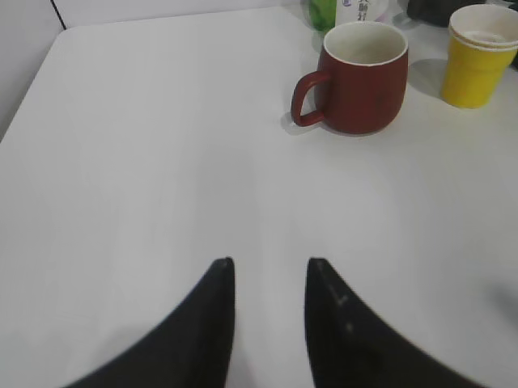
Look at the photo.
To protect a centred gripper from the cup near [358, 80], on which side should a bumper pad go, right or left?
Right

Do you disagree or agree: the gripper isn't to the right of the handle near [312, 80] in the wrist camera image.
Agree

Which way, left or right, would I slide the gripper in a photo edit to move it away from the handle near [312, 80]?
Left

